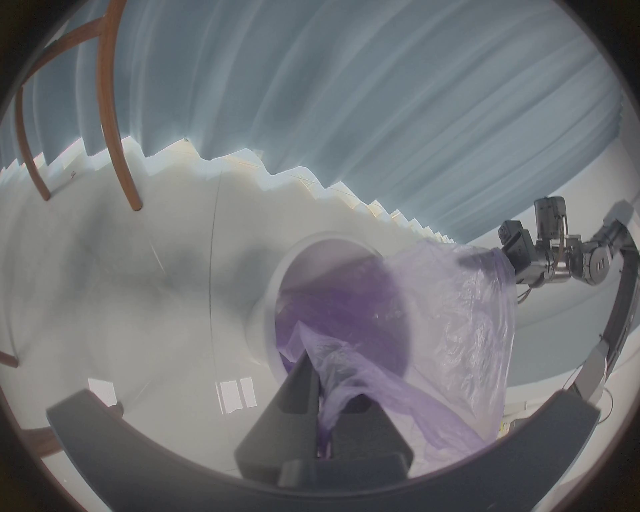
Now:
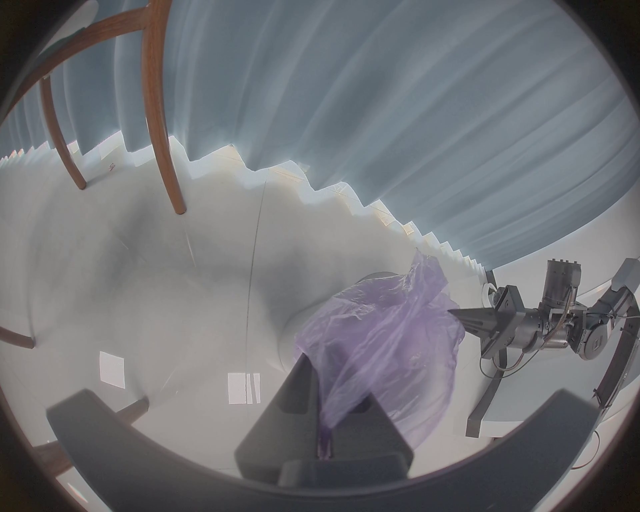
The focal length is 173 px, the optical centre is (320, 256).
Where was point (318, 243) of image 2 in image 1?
[279, 227]
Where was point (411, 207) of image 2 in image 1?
[373, 186]
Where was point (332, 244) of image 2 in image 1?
[295, 228]
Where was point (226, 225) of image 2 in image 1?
[182, 218]
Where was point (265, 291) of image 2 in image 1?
[227, 280]
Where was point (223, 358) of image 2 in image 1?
[190, 354]
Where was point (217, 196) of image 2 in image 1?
[173, 191]
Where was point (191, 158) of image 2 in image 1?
[146, 154]
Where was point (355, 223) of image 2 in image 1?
[318, 206]
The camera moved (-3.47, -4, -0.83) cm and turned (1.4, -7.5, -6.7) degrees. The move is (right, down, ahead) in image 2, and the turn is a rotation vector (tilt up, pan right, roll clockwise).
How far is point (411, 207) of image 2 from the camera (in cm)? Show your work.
In image 1: (373, 186)
Lens distortion: too large to triangulate
Depth by eye ≈ 62.2 cm
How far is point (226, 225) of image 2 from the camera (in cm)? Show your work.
In image 1: (182, 218)
Lens distortion: too large to triangulate
Depth by eye ≈ 37.3 cm
